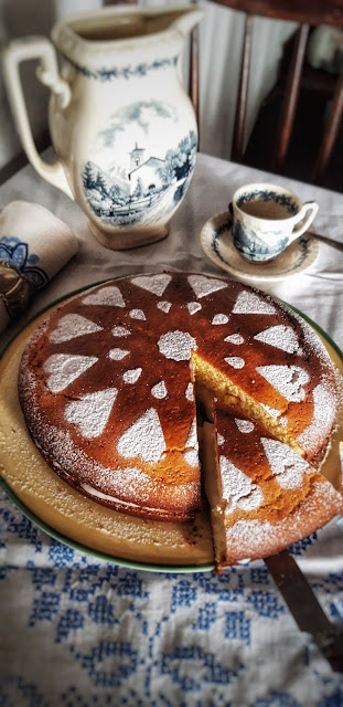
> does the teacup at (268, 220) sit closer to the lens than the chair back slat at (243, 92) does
Yes
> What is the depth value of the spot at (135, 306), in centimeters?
I'd estimate 63.6 centimeters.
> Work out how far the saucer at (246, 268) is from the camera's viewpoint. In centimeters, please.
Somewhere near 72.4 centimeters.
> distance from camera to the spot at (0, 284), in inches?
The spot at (0, 284) sits about 26.2 inches away.
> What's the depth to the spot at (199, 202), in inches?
Around 32.6 inches.
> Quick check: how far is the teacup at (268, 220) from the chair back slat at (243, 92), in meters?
0.315 meters
